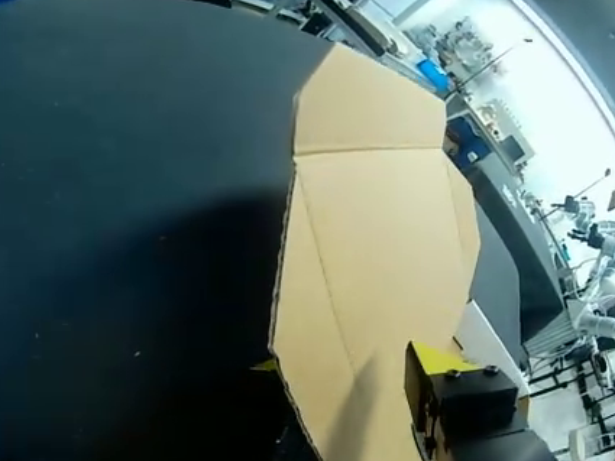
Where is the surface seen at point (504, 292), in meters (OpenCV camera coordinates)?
(0.336, 0.109, 0.440)

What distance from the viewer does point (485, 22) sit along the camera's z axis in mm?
3207

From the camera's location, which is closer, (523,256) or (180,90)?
(180,90)

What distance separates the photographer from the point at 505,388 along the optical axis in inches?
2.39

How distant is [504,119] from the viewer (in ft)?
11.404

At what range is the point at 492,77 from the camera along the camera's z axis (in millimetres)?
3441

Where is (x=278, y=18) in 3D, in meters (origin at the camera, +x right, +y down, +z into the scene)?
(-0.433, -2.313, 2.750)

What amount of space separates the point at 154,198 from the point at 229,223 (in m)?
0.051

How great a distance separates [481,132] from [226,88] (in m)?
4.196

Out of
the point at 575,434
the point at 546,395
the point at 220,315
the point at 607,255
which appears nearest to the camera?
the point at 220,315

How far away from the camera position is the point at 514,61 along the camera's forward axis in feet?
10.344

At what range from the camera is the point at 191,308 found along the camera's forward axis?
0.477 feet

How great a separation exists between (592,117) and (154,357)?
4983mm

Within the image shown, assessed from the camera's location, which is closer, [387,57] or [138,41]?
[138,41]

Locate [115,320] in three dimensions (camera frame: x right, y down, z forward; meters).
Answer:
(-0.092, 0.040, 0.117)

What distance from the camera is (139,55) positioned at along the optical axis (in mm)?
210

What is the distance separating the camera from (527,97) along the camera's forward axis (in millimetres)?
3211

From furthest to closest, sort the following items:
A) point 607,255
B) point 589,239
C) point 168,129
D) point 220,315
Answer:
point 589,239 > point 607,255 > point 168,129 > point 220,315

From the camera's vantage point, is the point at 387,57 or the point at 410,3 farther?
the point at 410,3

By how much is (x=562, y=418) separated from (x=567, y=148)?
12.194 ft

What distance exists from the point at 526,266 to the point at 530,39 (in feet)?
10.416

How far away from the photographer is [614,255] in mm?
833

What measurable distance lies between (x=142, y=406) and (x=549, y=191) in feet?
15.870
